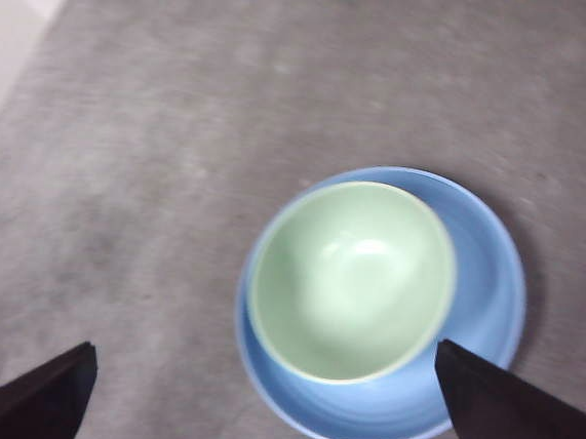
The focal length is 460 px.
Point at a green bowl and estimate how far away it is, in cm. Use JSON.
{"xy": [352, 274], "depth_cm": 36.5}
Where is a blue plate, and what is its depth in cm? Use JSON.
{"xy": [393, 410], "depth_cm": 31.1}
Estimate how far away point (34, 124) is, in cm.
67.8
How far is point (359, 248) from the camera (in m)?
0.370
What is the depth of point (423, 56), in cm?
40.5
